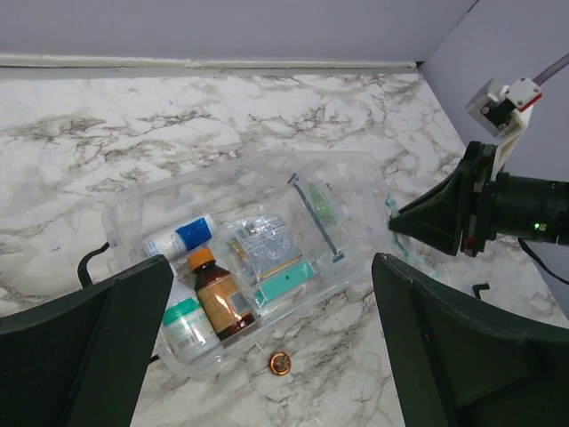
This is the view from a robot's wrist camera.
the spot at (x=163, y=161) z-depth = 46 centimeters
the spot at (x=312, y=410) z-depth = 40 centimeters
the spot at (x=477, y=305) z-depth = 9 centimeters
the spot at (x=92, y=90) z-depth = 46 centimeters
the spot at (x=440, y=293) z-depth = 10 centimeters
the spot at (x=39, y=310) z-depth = 9 centimeters
